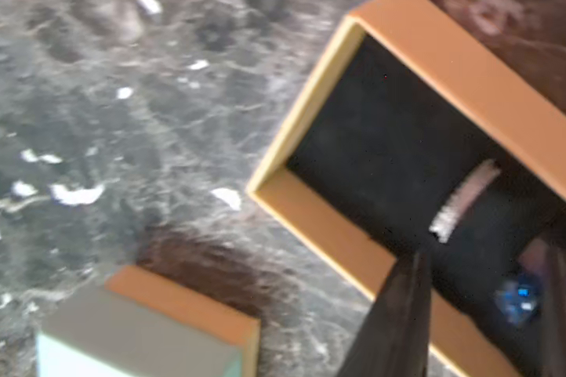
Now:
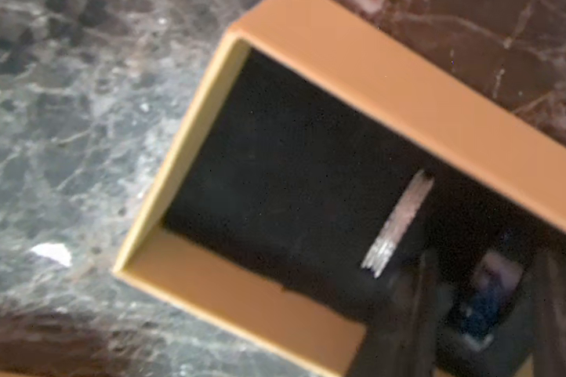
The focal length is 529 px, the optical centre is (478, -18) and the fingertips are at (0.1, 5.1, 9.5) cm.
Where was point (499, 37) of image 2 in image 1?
out of view
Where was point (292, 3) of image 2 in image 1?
out of view
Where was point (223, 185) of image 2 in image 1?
[333, 141]
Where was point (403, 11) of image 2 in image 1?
[517, 36]
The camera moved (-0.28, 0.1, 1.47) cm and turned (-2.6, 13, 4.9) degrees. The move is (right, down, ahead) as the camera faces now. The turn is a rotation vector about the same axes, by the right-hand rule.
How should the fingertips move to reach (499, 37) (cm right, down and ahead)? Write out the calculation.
In image 1: out of view, so can't triangulate
Depth by eye ≈ 10.4 cm
Right of the camera = (x - centre x) · depth / focal length = (499 - 478) · 10.4 / 529 = 0.4 cm
Down from the camera = (y - centre y) · depth / focal length = (37 - (-18)) · 10.4 / 529 = 1.1 cm
Offset = (right, down, depth) - fingertips = (0.4, 1.1, 10.4) - (0.1, 5.1, 9.5) = (0.3, -4.0, 0.9) cm
Is that point where the fingertips would close? no
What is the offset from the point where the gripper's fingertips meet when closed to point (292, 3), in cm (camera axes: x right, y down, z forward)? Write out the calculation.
In image 1: out of view, so can't triangulate
Depth by eye ≈ 9.2 cm
Right of the camera = (x - centre x) · depth / focal length = (292 - 478) · 9.2 / 529 = -3.2 cm
Down from the camera = (y - centre y) · depth / focal length = (3 - (-18)) · 9.2 / 529 = 0.4 cm
Offset = (right, down, depth) - fingertips = (-3.2, 0.4, 9.2) - (0.1, 5.1, 9.5) = (-3.3, -4.7, -0.3) cm
Is that point where the fingertips would close? no
